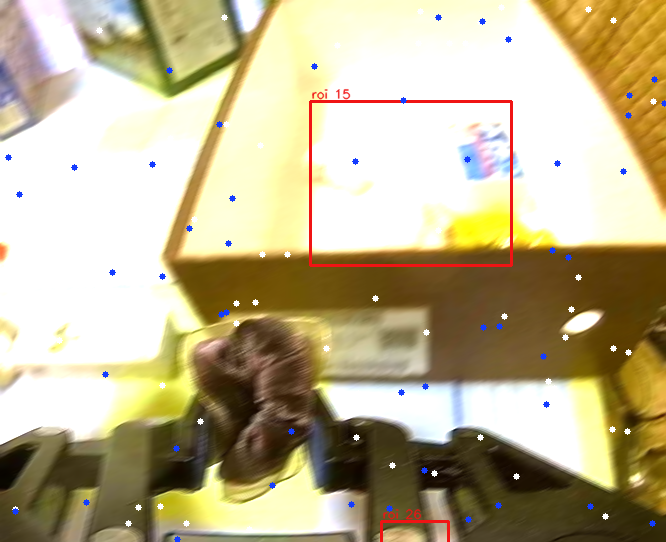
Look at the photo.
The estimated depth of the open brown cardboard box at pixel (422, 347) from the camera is 24.9 cm.
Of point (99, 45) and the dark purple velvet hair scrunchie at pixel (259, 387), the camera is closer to the dark purple velvet hair scrunchie at pixel (259, 387).
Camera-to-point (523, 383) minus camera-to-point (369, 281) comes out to 6.4 cm.
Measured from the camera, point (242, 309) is 23.4 cm away.
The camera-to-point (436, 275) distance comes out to 20.2 cm.
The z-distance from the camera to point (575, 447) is 24.3 cm.
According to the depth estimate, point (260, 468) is 11.4 cm from the camera.
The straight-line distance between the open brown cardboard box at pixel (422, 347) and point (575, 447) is 11.4 cm.
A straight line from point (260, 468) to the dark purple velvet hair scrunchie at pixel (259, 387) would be 2.1 cm long.
